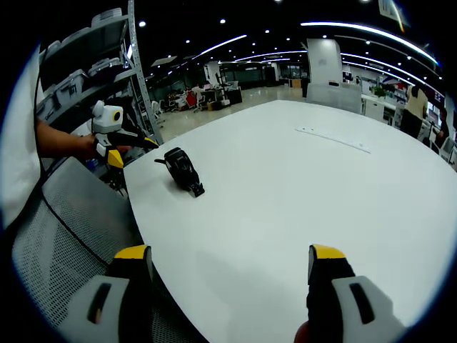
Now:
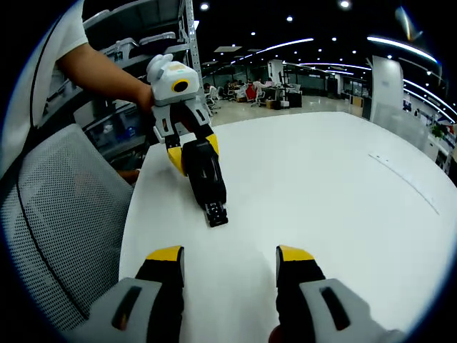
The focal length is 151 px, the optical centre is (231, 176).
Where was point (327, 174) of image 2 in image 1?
[261, 151]
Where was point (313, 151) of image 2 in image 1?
[249, 139]
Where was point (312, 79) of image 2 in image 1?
[249, 72]
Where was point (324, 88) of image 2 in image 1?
[262, 78]
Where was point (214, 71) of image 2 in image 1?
[153, 85]
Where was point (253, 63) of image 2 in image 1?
[190, 69]
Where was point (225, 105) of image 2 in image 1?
[168, 117]
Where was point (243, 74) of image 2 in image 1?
[180, 82]
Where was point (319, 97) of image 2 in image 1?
[258, 88]
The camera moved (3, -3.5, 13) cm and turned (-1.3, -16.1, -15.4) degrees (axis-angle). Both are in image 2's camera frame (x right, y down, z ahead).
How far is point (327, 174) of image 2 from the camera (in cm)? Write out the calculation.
Match in image 1: (261, 151)
Lens distortion: too large to triangulate
Estimated depth ≈ 24.5 cm
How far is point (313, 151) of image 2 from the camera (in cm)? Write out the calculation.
Match in image 1: (249, 139)
Lens distortion: too large to triangulate
Estimated depth ≈ 32.2 cm
